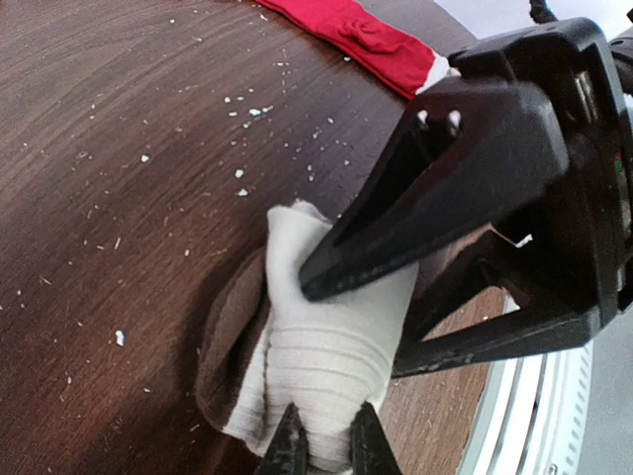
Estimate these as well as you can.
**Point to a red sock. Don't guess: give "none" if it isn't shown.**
[356, 30]

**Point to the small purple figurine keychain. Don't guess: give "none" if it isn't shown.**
none

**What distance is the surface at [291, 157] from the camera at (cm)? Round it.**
15 cm

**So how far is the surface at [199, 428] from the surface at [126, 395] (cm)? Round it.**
3 cm

